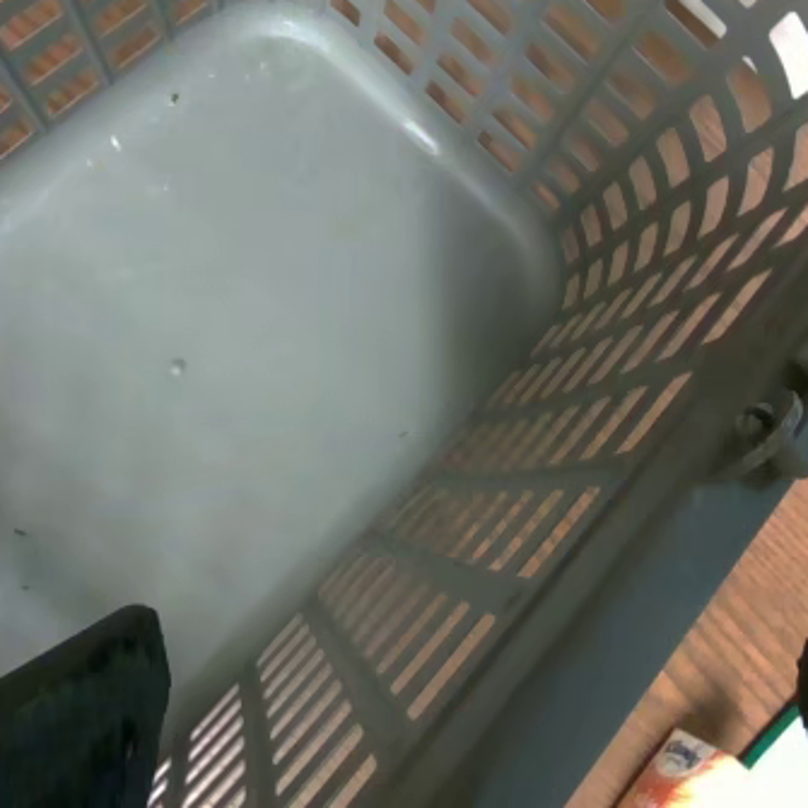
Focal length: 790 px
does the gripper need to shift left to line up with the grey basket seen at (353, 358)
yes
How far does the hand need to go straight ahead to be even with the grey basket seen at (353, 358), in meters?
0.275 m
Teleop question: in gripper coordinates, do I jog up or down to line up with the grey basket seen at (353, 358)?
down
